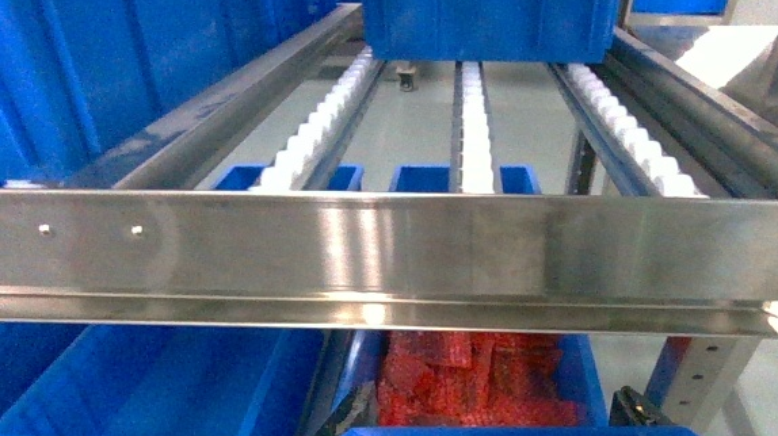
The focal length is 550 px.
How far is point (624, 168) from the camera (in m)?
0.478
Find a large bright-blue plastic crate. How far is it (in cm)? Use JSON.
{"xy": [475, 6], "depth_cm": 68.6}
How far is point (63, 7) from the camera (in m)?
0.347
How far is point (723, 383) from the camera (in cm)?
63.2
